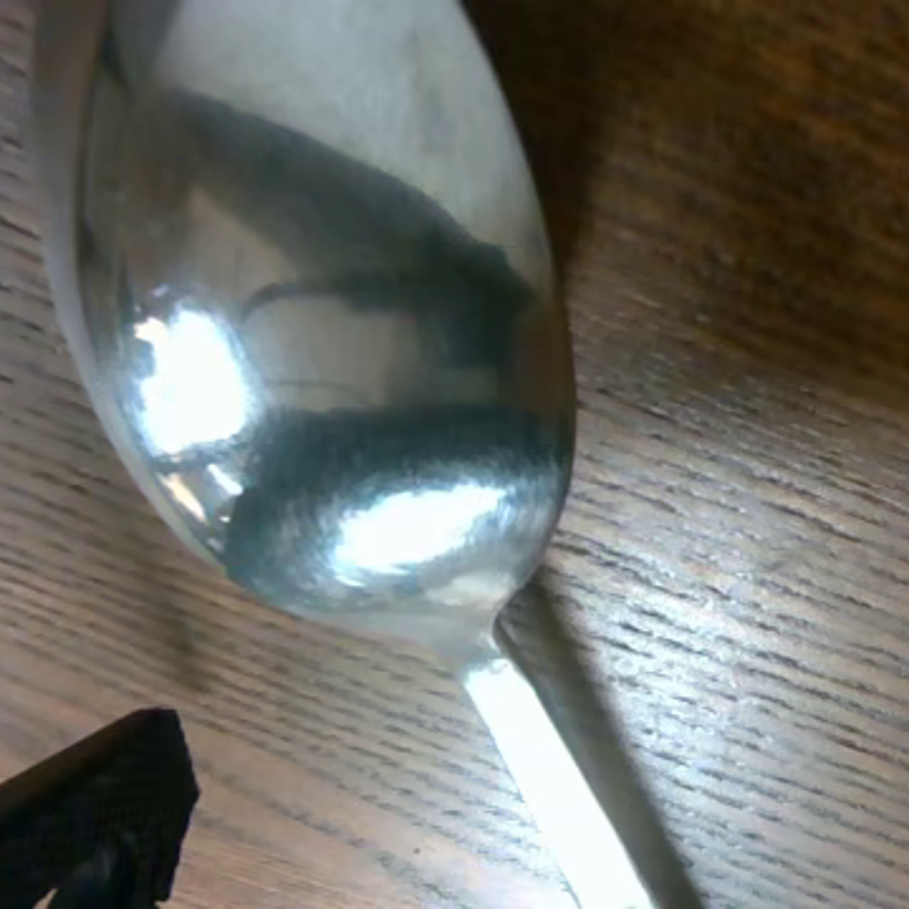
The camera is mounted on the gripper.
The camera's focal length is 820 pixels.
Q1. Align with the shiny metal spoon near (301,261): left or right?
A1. Left

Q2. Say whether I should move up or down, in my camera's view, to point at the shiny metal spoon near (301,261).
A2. Up

